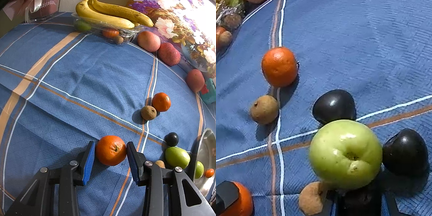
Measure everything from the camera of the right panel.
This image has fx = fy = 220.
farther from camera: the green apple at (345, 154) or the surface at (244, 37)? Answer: That's the surface at (244, 37).
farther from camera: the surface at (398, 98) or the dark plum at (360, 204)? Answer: That's the surface at (398, 98).
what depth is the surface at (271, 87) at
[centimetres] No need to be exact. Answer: 21 cm, roughly.
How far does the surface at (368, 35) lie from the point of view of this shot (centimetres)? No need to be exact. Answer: 17 cm or so.
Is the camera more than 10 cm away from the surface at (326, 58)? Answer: Yes
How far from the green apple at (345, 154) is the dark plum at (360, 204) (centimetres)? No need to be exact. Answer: Roughly 3 cm.
